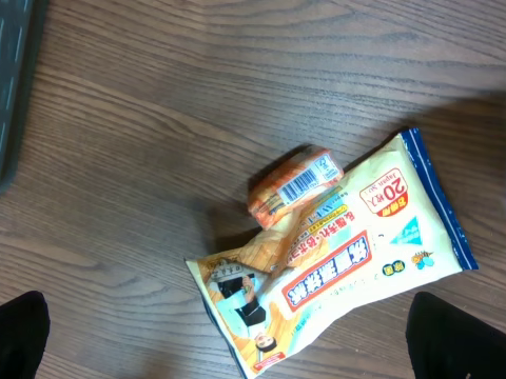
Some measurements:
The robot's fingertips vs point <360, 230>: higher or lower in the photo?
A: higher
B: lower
B
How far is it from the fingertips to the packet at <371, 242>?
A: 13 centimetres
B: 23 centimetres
B
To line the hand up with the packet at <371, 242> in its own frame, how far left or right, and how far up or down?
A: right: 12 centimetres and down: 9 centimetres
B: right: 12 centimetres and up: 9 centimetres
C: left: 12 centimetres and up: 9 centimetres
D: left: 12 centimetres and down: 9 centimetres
A
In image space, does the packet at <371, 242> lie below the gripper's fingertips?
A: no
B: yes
A
